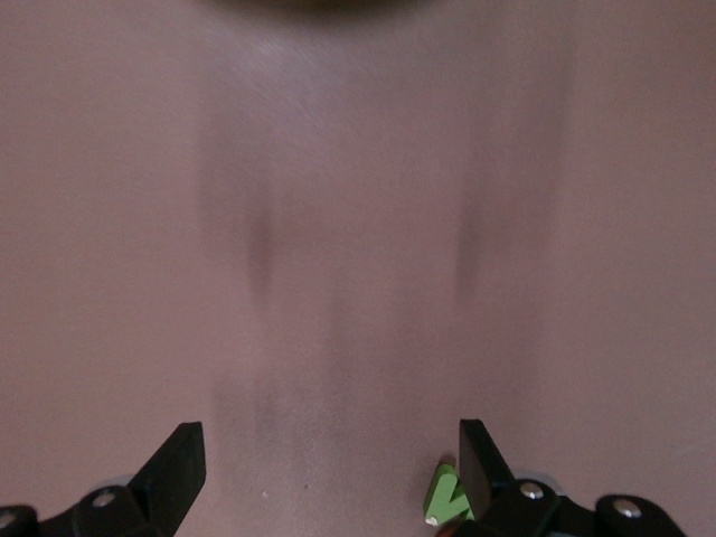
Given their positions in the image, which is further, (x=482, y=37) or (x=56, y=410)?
(x=56, y=410)

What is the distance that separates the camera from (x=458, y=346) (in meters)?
0.207

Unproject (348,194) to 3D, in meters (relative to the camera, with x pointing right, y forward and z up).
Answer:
(-0.005, 0.192, 0.034)

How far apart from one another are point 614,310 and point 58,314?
10.36 inches

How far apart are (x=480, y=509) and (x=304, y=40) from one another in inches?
7.12

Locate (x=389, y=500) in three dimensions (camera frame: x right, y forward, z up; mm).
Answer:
(15, 224, -120)

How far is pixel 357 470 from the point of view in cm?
22.0

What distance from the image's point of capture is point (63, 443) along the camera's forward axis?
215 mm

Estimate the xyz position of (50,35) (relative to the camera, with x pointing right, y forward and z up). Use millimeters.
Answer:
(-128, 178, 97)

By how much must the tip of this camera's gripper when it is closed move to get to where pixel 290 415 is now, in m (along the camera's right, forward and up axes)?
(-0.024, 0.050, -0.012)

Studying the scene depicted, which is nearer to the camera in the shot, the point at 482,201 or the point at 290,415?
the point at 482,201

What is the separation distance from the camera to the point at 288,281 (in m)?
0.200

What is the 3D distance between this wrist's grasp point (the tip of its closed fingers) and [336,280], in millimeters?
66

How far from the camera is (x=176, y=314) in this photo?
0.203 m

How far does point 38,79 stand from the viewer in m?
0.181

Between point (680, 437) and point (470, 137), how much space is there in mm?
187

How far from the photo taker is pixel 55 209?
0.192 meters

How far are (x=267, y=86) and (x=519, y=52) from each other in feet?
0.352

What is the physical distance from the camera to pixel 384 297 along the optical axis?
202mm

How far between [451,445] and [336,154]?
0.502 feet

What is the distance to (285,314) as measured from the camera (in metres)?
0.203

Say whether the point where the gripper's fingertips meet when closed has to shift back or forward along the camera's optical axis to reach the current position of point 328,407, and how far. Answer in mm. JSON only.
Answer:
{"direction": "forward", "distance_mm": 49}

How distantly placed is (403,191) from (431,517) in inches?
6.43

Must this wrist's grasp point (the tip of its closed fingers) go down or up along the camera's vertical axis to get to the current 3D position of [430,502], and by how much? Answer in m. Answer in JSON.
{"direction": "down", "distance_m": 0.058}
